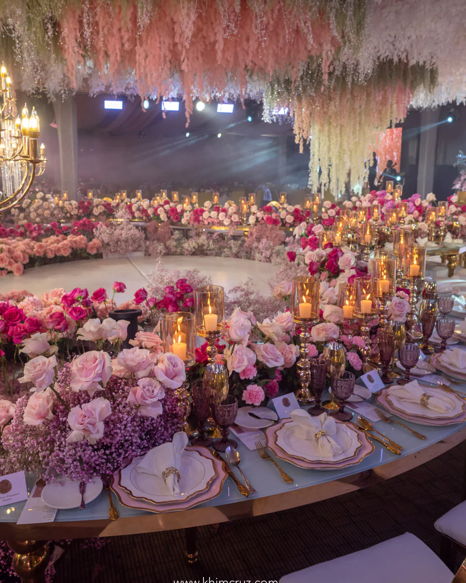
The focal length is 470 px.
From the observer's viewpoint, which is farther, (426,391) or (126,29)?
(126,29)

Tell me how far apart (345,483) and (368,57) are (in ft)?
11.5

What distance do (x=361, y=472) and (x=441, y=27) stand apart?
2.87 meters

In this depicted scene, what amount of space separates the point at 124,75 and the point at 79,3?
1.69m

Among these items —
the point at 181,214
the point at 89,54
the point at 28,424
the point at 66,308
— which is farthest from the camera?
the point at 181,214

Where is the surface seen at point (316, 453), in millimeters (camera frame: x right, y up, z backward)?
(213, -413, -1207)

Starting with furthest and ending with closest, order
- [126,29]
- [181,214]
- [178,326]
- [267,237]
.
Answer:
[181,214]
[267,237]
[126,29]
[178,326]

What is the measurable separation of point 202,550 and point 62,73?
461 cm

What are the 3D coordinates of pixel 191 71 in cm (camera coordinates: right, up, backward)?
(-29, 152, -322)

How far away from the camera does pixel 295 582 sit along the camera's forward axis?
112cm

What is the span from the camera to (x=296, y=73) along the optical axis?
358 cm

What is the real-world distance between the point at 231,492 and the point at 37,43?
123 inches

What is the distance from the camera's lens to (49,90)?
6.46m

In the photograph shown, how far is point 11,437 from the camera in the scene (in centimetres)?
114

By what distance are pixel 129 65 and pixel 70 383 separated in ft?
9.83

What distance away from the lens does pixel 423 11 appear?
9.17ft

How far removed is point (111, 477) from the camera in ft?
3.66

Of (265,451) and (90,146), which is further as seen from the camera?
(90,146)

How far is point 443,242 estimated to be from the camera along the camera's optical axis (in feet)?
15.1

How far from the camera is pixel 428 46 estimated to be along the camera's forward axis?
337 cm

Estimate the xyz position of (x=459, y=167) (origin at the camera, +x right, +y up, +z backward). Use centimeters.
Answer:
(565, 308, -1170)

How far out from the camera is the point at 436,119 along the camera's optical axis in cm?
1024
